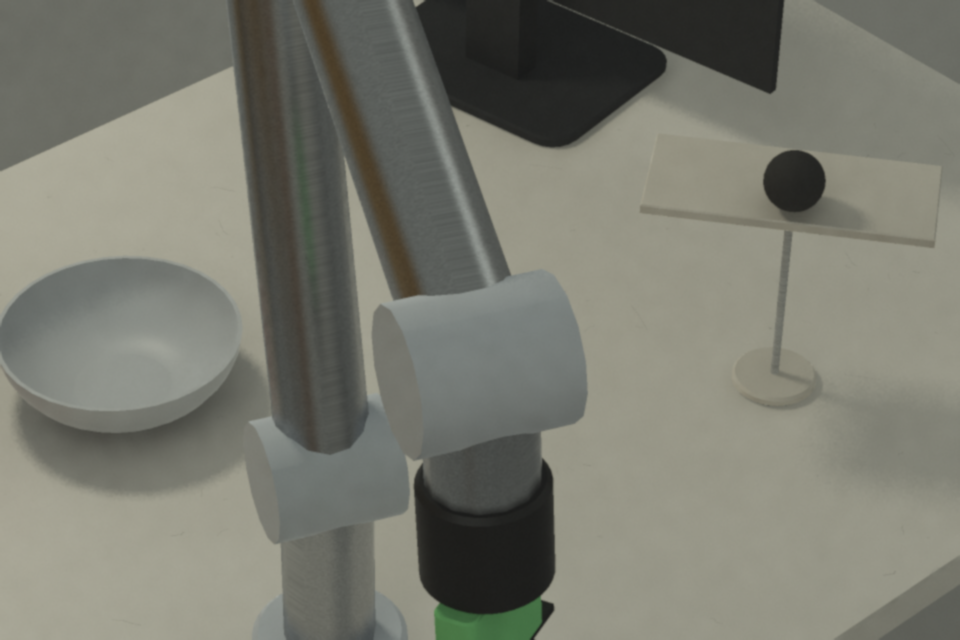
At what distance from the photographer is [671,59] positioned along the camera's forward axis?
251.4 cm

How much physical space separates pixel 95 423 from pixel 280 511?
12.58 inches

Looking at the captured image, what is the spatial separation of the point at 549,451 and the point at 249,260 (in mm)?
315

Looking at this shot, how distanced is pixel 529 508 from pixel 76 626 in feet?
1.972

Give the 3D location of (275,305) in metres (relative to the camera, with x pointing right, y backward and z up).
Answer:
(-0.121, -1.766, 0.009)

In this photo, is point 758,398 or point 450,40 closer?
point 758,398

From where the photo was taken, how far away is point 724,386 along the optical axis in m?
2.180

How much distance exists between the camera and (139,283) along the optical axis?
2208 millimetres

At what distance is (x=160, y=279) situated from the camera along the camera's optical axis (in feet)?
7.233

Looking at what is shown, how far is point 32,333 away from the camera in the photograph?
2175mm

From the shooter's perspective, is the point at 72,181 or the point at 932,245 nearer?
the point at 932,245

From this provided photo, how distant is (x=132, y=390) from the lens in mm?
2161

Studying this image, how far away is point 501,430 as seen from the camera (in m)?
1.424

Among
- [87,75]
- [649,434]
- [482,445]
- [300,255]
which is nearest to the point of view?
[482,445]

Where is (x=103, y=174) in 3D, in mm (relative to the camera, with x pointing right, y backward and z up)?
(-300, -2374, 116)

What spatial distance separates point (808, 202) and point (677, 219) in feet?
1.038

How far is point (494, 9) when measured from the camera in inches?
96.22

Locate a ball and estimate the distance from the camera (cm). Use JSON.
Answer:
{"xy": [794, 181], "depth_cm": 202.1}
